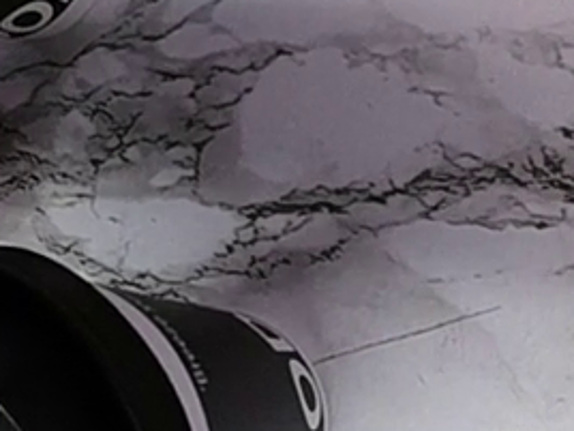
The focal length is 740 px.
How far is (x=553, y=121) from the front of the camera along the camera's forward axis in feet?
0.65

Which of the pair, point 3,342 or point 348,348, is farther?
point 348,348

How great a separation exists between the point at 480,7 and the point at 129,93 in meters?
0.12

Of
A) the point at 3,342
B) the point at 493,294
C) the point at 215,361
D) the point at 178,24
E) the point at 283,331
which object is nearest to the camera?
the point at 3,342

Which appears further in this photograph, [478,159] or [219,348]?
[478,159]

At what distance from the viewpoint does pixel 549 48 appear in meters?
0.20

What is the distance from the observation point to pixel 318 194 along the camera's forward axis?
0.22m

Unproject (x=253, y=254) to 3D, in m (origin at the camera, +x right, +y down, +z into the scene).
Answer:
(-0.010, 0.012, 0.227)

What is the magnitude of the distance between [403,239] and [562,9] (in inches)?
3.20

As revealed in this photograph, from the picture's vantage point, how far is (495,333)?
0.20 meters

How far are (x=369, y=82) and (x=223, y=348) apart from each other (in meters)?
0.10

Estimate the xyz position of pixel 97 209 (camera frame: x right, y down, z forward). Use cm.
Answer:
(-6.6, -0.2, 25.0)

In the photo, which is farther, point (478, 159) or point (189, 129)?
point (189, 129)

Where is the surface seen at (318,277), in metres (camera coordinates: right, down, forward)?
(0.009, 0.018, 0.219)

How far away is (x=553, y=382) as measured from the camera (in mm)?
190

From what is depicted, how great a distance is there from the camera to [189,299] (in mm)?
233

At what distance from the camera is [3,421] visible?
97mm

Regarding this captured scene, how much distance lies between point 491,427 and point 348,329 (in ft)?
0.17

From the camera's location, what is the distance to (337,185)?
0.22 meters

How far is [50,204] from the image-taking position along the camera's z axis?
0.26 meters

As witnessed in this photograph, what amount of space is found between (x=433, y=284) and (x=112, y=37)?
142 millimetres

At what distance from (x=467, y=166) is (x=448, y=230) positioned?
0.02 metres

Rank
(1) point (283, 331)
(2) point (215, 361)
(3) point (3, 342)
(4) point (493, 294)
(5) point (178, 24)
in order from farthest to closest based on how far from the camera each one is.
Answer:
1. (5) point (178, 24)
2. (1) point (283, 331)
3. (4) point (493, 294)
4. (2) point (215, 361)
5. (3) point (3, 342)
